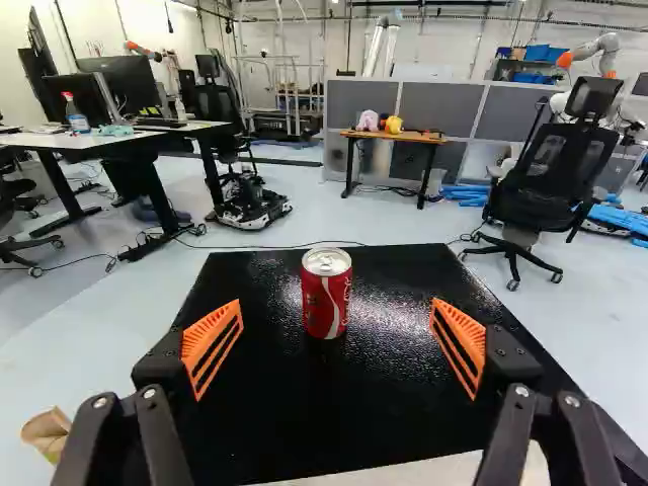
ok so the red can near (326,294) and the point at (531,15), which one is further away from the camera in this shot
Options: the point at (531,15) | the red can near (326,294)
the point at (531,15)
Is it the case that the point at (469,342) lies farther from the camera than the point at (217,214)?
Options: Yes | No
No
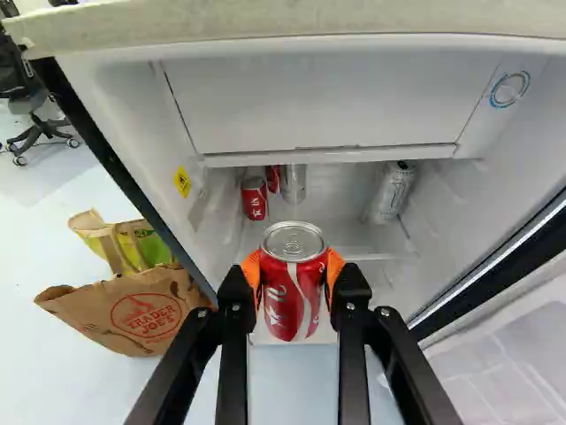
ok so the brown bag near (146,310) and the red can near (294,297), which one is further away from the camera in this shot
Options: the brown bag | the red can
the brown bag
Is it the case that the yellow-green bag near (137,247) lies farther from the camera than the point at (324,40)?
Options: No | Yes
Yes
